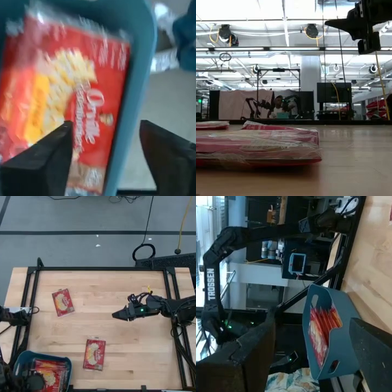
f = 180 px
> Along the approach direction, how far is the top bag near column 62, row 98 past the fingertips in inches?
2.6 in.
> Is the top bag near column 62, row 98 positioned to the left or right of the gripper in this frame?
Left.
